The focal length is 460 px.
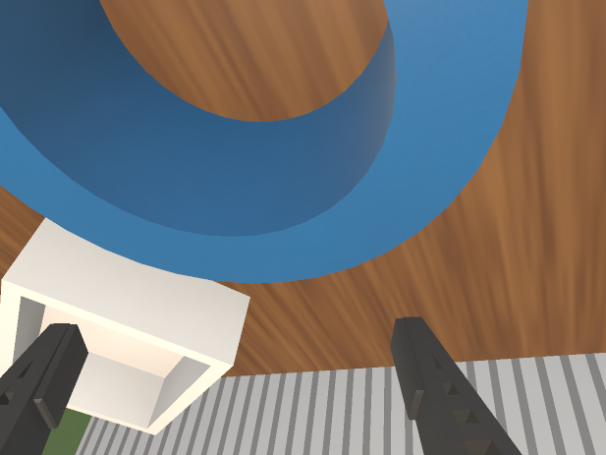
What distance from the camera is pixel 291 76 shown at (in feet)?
0.425

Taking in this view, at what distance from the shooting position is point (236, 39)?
124 mm

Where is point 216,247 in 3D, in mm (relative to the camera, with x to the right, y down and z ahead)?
(-21, 5, 112)

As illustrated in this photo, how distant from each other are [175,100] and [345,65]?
51 millimetres

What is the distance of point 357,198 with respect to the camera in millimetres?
95

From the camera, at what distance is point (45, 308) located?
241mm

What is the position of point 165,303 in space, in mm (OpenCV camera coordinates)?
(-58, 32, 189)

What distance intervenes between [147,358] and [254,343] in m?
0.072

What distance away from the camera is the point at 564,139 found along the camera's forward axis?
0.436 ft

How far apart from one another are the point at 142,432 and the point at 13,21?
0.698 metres

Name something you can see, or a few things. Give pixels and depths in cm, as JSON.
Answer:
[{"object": "tray", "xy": [129, 307], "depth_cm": 18.1}]

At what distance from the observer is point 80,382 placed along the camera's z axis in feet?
0.858

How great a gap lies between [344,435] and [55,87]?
1.770 feet

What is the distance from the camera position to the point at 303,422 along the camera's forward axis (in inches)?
22.95

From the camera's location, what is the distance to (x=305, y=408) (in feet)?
1.951
